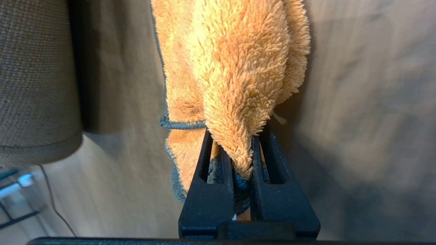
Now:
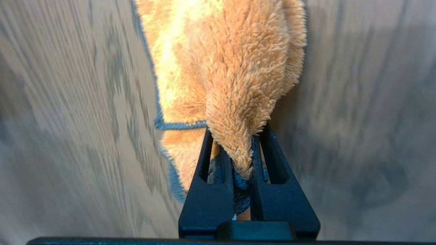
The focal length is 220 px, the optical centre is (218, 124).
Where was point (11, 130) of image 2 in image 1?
[128, 149]
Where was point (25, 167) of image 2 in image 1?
[129, 189]
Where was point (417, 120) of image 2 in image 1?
out of view
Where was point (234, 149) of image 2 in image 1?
moved
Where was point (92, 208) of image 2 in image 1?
out of view
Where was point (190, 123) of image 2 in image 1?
moved
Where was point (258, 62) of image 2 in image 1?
moved
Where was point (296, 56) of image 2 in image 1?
moved
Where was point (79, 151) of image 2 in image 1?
hidden
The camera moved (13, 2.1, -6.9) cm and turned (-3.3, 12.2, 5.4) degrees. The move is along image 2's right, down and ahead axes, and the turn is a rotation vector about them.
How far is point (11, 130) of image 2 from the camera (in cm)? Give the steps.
Same point in image 1: (128, 149)
Lens distortion: small
Corrected for the turn = (128, 149) rotated by (3.3, -12.2, -5.4) degrees = (71, 150)
Disparity in x = 71 − 11 = 60 px
Pixels from centre = 71 − 218 = -147 px
Depth = (focal length × move right − pixels from centre × move ahead) / disparity = (220 × 13 − (-147) × (-6.9)) / 60 = (2860 − 1014.3) / 60 = 1845.7 / 60 = 30.8 cm
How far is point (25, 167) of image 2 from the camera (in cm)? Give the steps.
Same point in image 1: (129, 189)
Lens distortion: small
Corrected for the turn = (129, 189) rotated by (3.3, -12.2, -5.4) degrees = (78, 193)
Disparity in x = 78 − 25 = 53 px
Pixels from centre = 78 − 218 = -140 px
Depth = (focal length × move right − pixels from centre × move ahead) / disparity = (220 × 13 − (-140) × (-6.9)) / 53 = (2860 − 966) / 53 = 1894 / 53 = 35.7 cm
